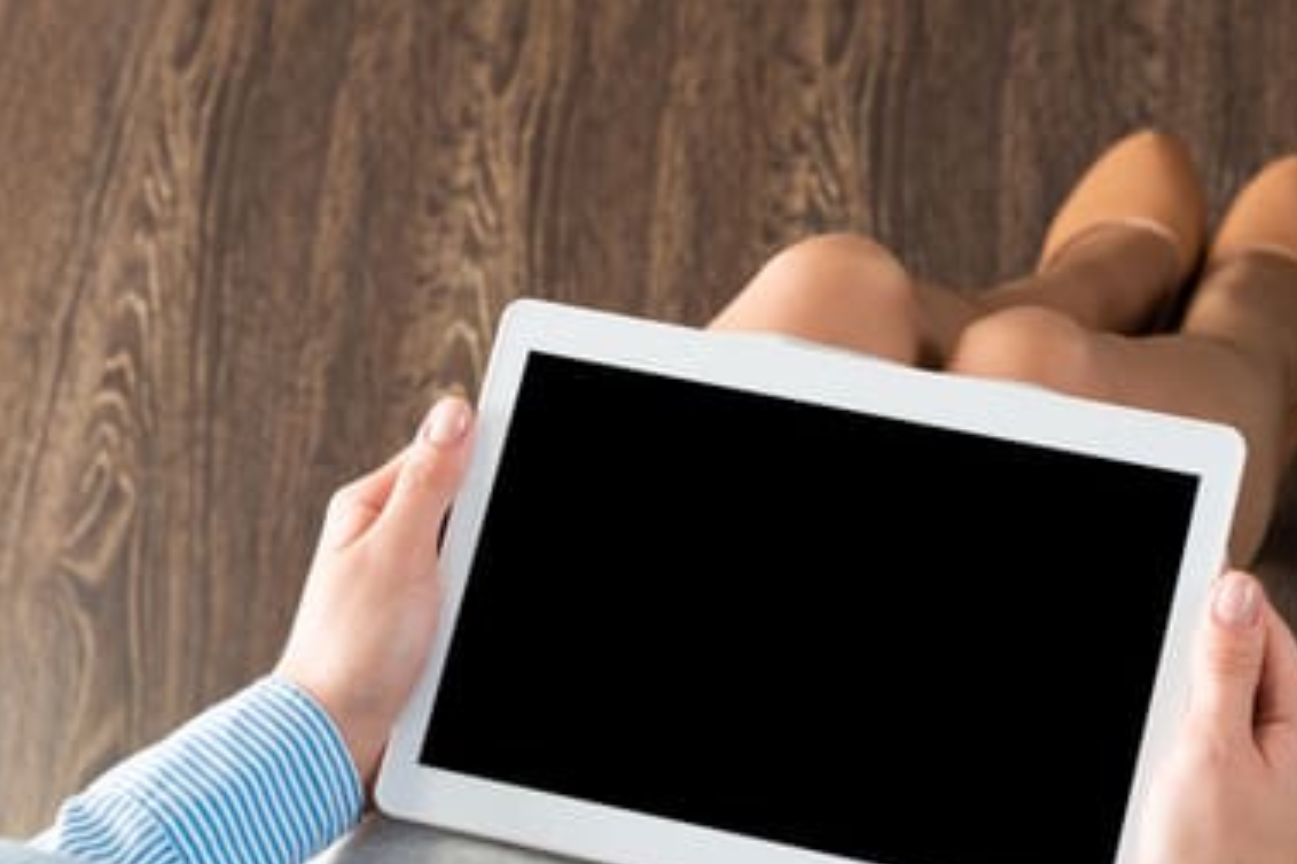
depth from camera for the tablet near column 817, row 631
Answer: 103.5 centimetres
